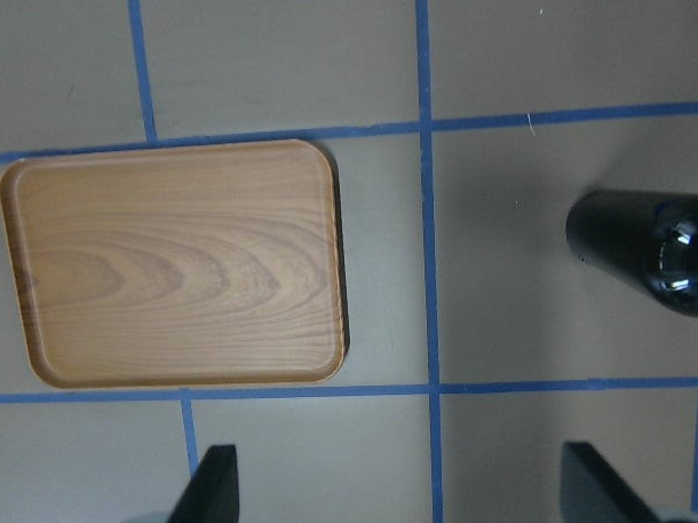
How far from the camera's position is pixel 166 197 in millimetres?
485

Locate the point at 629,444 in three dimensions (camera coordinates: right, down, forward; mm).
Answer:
(263, 171, 490)

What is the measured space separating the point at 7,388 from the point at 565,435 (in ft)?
1.82

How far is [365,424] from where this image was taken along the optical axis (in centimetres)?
51.1

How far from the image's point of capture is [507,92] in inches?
17.35

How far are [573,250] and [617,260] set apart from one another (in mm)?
107

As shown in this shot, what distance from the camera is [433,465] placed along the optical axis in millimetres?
513

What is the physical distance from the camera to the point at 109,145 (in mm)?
482

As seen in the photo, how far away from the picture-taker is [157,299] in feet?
1.66

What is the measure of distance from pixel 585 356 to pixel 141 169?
1.434ft

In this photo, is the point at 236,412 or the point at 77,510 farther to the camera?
the point at 77,510

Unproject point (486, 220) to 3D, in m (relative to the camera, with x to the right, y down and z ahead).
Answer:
(0.121, -0.036, 0.463)

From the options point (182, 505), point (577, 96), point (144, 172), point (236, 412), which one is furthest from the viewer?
point (236, 412)

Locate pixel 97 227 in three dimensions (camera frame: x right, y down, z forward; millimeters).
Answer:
(-234, -32, 496)

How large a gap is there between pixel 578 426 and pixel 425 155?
29.0 centimetres

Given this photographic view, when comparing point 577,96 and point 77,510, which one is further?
point 77,510

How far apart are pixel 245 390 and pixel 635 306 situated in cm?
36.8

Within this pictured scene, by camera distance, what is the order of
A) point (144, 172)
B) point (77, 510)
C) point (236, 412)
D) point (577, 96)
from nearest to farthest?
1. point (577, 96)
2. point (144, 172)
3. point (236, 412)
4. point (77, 510)

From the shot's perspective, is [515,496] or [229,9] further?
[515,496]

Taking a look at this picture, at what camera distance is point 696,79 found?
42.5 centimetres

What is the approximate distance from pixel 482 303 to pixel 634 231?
172 millimetres

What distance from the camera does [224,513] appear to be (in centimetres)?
13.3

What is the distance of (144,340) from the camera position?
51.4cm
